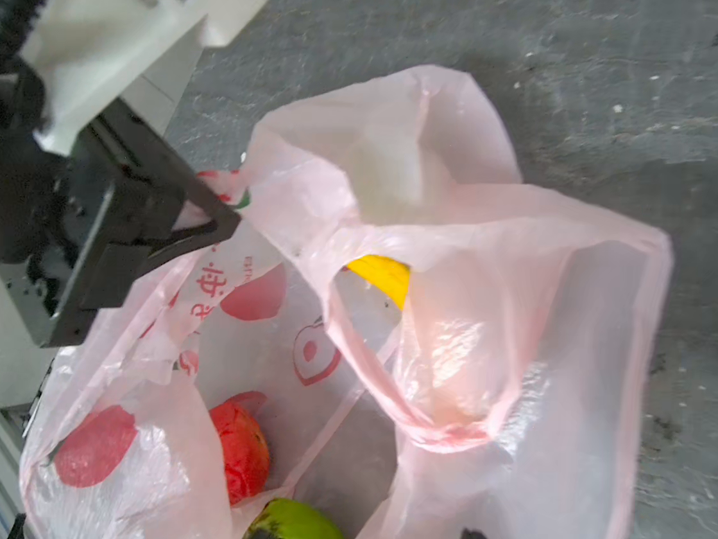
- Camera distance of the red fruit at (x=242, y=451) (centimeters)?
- approximately 30.7 cm
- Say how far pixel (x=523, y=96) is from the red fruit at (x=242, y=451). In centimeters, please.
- approximately 31.9 cm
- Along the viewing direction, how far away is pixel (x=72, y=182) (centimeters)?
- approximately 14.2 cm
